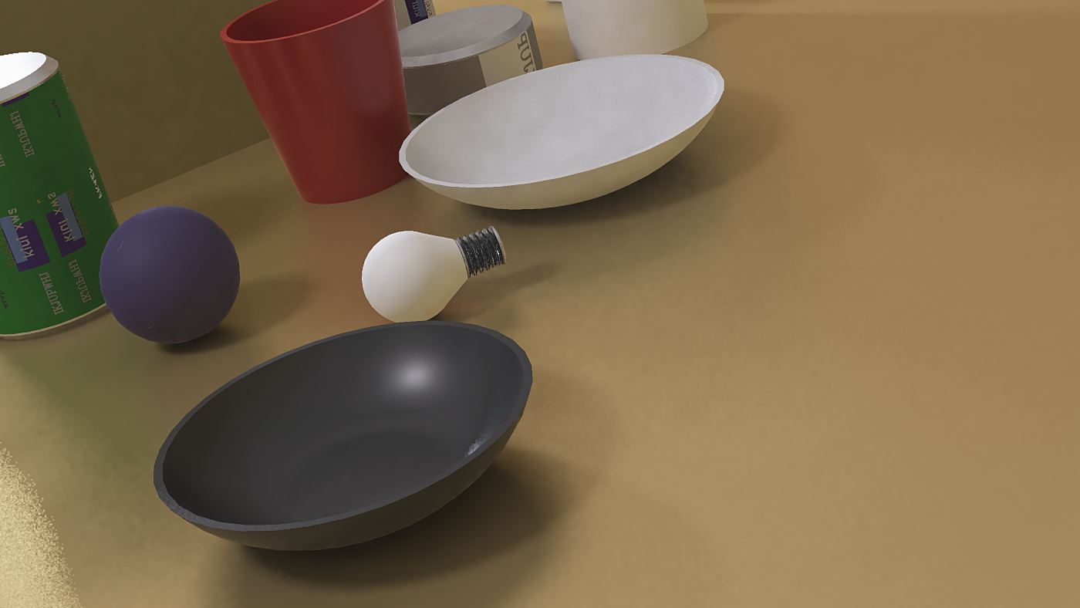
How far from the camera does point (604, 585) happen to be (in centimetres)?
47.2

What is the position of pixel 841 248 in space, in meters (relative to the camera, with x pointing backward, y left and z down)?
(-0.629, -0.114, -0.021)

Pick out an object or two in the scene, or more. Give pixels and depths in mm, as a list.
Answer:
- can (464, 54): 857 mm
- bowl (564, 131): 799 mm

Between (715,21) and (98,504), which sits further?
(715,21)

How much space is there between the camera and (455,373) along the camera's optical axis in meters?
0.576

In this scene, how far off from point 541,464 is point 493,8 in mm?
432

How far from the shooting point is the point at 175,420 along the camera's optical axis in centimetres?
63.0

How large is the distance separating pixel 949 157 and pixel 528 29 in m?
0.277

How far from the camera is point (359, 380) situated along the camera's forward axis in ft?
1.936

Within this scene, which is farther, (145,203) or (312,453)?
(145,203)

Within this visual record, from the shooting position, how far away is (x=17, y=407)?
67.4 centimetres

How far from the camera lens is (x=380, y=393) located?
0.587 meters

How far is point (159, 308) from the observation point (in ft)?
2.172

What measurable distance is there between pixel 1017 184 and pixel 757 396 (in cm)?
16.8

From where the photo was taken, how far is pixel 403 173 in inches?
31.75

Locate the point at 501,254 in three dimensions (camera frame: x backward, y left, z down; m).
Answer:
(-0.655, 0.015, -0.020)

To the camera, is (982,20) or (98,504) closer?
(98,504)

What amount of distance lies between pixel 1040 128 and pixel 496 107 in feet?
0.849
